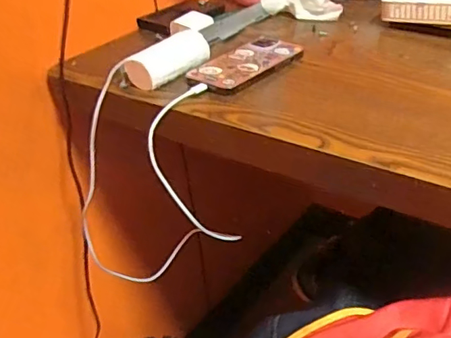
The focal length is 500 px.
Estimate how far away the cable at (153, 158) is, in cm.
62.0
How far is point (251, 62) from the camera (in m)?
0.57
